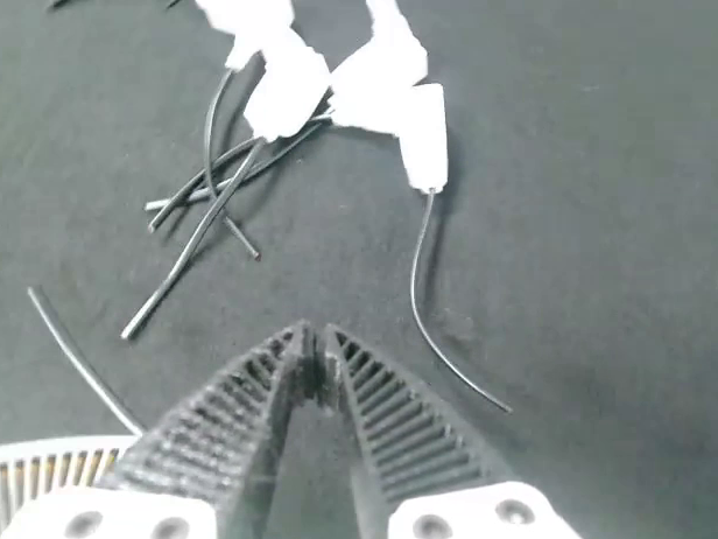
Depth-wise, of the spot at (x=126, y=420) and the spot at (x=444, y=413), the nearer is the spot at (x=444, y=413).
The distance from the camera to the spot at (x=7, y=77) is 34.7 centimeters.
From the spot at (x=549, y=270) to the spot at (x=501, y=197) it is 4.7 centimeters.
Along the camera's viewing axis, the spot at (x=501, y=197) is 29.0 centimeters out.
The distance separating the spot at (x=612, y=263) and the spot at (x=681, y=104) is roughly 10.8 centimeters.
